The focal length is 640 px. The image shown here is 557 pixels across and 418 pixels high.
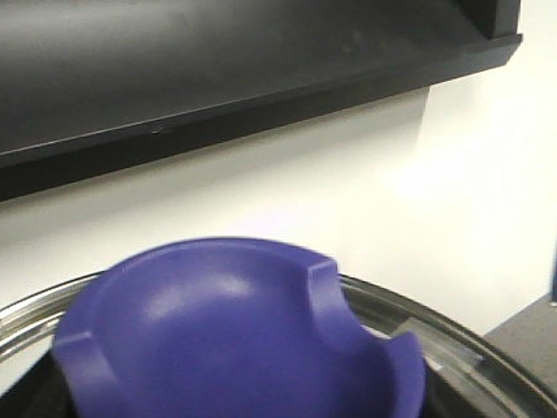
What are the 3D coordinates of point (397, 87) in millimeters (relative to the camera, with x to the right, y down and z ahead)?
(77, -79, 425)

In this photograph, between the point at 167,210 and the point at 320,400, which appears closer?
the point at 320,400

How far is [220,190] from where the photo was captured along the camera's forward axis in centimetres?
42.4

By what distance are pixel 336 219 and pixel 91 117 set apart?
0.849 ft

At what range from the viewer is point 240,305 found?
124 millimetres

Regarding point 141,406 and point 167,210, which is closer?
point 141,406

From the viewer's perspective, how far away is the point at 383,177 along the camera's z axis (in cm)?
53.2

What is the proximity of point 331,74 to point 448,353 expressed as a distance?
0.239 meters

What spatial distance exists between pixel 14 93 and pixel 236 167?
0.179m

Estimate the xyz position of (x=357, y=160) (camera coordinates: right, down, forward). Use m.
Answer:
(0.061, -0.038, 0.507)

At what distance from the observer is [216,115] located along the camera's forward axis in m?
0.325

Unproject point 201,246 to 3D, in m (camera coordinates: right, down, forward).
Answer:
(-0.016, 0.008, 0.129)

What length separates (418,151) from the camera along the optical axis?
555 millimetres

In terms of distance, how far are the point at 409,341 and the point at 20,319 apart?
0.354 ft

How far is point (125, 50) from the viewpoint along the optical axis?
1.025ft

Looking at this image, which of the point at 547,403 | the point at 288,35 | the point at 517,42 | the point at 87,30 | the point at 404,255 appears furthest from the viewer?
the point at 404,255

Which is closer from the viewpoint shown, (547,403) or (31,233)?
(547,403)

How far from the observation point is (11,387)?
87 mm

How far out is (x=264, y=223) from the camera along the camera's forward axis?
457 mm

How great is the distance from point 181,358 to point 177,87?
228 millimetres

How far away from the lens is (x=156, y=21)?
0.329 m

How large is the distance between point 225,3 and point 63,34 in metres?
0.101

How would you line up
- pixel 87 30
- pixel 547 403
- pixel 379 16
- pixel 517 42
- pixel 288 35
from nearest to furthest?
pixel 547 403, pixel 87 30, pixel 288 35, pixel 379 16, pixel 517 42
